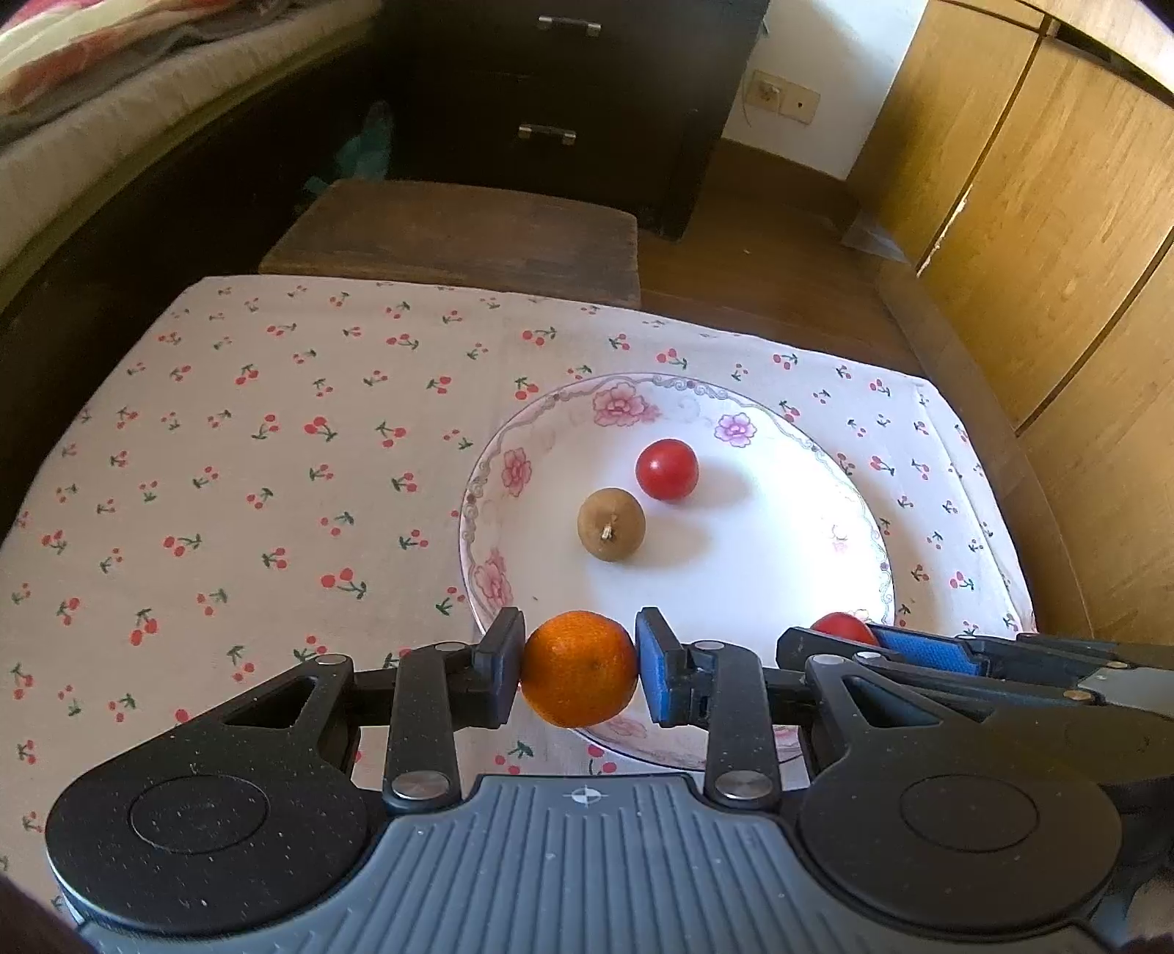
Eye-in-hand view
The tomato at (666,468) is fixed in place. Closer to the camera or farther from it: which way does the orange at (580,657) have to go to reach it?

Farther.

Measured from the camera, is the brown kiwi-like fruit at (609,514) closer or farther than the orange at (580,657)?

Farther.

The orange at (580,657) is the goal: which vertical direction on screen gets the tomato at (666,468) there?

Down.

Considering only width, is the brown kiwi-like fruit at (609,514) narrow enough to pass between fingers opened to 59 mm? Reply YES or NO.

YES.

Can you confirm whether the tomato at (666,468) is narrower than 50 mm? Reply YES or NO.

YES.

